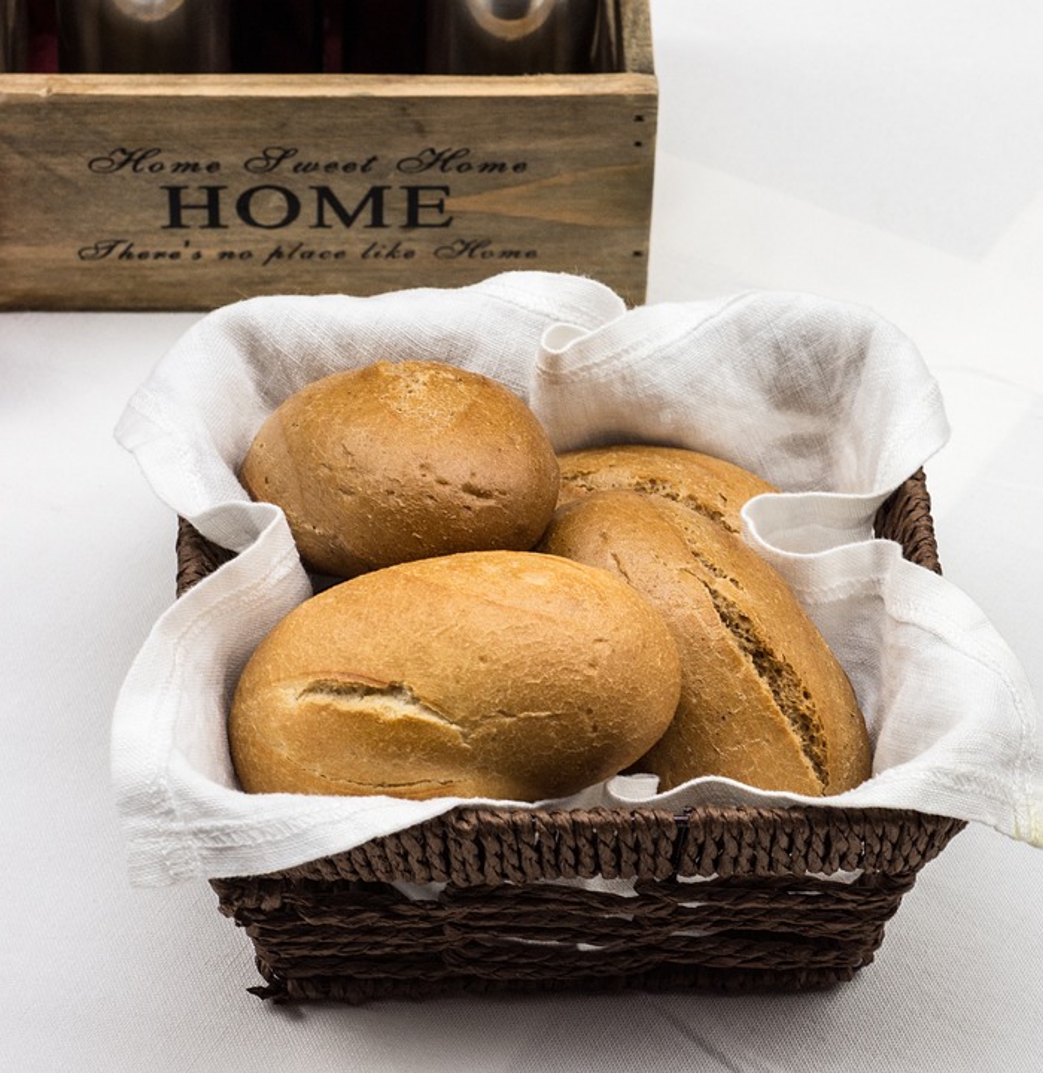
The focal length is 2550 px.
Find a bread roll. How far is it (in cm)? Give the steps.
Position in the image: (458, 681)
Edge pixels: (234, 708), (677, 654)
Size in pixels = sqrt((677 - 234)^2 + (708 - 654)^2) = 446 px
True size: about 11.0 cm
Depth = focal length * true size / size in pixels = 2550 * 11.0 / 446 = 62.9 cm
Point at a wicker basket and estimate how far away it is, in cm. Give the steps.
Position in the image: (589, 932)
Edge pixels: (225, 914), (946, 842)
Size in pixels = sqrt((946 - 225)^2 + (914 - 842)^2) = 725 px
True size: about 18.1 cm
Depth = focal length * true size / size in pixels = 2550 * 18.1 / 725 = 63.7 cm
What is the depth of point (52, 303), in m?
0.925
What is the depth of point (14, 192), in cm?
88.4
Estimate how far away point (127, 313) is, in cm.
93.1
